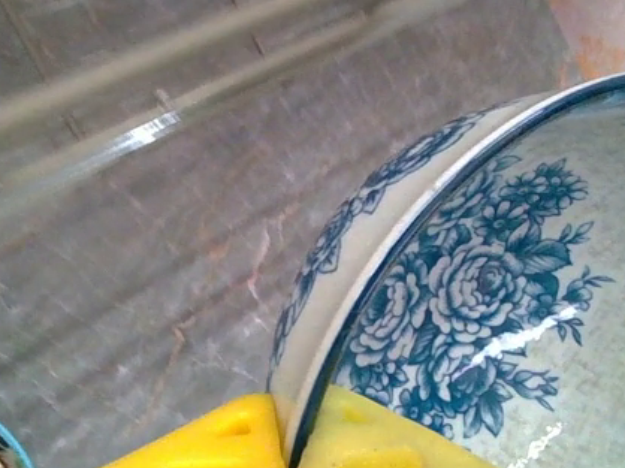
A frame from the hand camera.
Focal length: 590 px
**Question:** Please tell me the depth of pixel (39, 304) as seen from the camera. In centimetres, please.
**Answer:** ~28.3 centimeters

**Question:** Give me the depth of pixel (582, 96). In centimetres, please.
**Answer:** ~8.3 centimeters

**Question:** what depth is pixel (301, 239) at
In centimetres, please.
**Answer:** ~35.0 centimeters

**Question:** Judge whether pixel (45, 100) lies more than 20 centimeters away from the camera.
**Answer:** No

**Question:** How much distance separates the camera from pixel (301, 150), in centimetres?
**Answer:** ~35.6 centimeters

